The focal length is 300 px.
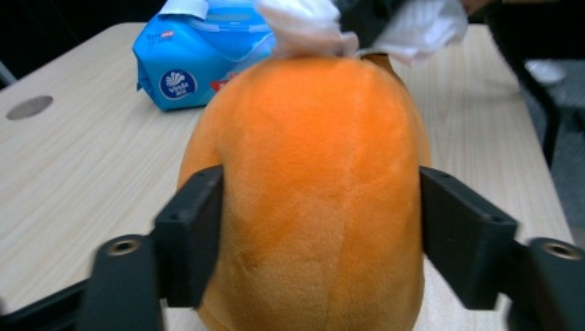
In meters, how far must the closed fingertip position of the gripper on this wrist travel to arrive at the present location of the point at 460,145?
0.17

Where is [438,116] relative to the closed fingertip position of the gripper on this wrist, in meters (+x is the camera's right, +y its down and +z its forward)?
(0.117, -0.050, 0.146)

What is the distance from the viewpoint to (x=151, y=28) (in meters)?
0.28

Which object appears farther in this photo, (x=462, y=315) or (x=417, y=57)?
(x=462, y=315)

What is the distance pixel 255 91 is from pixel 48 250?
8.42 inches

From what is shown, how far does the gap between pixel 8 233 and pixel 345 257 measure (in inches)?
10.67

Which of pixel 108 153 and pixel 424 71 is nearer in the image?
pixel 108 153

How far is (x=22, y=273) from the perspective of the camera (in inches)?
7.76

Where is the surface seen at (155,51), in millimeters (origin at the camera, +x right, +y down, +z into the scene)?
(-124, -103, 270)

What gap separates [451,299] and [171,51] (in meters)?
0.28

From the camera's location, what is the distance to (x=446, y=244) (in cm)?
7.5

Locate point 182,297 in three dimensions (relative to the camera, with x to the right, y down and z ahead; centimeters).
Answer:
(-2.5, 3.0, 6.9)

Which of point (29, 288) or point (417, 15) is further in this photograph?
point (29, 288)

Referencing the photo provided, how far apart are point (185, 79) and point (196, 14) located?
6.4cm

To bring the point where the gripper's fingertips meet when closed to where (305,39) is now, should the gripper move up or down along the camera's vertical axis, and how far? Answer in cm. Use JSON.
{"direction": "up", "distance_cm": 4.6}

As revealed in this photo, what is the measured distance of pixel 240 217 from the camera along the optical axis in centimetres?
8.1

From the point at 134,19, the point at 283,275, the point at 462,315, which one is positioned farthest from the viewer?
the point at 134,19

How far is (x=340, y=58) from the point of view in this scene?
0.10 m

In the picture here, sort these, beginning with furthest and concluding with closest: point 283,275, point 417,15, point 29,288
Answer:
1. point 29,288
2. point 417,15
3. point 283,275

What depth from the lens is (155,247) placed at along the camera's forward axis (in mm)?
65

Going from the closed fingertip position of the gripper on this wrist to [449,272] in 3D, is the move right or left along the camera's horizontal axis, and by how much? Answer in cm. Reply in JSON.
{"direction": "right", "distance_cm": 3.0}

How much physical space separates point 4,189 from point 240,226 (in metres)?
0.29

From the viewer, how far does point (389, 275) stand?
76 millimetres

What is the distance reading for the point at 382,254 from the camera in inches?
2.96

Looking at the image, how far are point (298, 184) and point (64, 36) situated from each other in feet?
5.76

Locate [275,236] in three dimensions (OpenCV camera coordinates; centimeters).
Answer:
(-0.4, 1.8, 7.7)

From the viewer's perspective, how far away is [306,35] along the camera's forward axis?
99 mm
